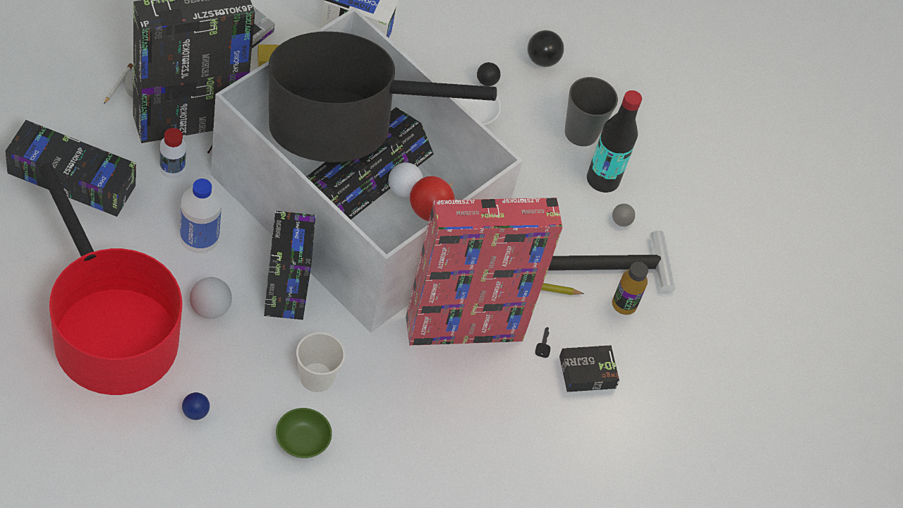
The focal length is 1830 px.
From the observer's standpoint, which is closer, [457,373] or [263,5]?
[457,373]

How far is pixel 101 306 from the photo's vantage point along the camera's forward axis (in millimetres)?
2911

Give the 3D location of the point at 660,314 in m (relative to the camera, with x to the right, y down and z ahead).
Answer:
(0.350, 0.101, 3.064)

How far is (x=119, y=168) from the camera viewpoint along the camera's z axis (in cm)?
298.7

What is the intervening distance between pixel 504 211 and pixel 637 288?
1.223ft

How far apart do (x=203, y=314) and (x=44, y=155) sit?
0.381m

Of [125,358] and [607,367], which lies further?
[607,367]

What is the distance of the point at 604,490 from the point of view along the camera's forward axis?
286.7 centimetres

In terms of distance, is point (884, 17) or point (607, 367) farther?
point (884, 17)

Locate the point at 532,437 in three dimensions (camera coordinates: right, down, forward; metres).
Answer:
(0.129, 0.290, 2.900)

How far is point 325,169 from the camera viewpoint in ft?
9.655

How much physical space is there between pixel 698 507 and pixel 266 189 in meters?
0.856

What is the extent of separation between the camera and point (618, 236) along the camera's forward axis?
3140 mm

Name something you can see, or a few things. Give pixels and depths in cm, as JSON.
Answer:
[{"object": "ball", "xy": [488, 74], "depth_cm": 324.6}, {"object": "box", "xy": [72, 167], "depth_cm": 297.5}]

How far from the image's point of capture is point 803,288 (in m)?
3.137

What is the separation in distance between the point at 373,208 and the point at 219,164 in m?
0.270

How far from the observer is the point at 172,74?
2972 millimetres

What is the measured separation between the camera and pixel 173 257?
2.986 metres
